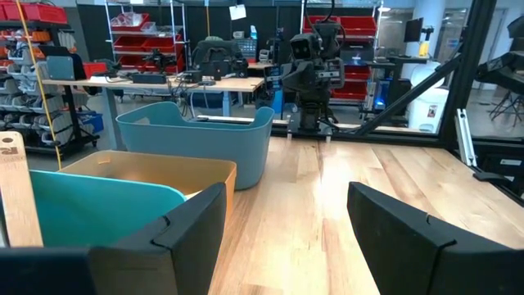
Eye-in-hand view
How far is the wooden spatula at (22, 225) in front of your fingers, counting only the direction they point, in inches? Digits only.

3.4

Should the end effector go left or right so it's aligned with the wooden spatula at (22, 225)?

left

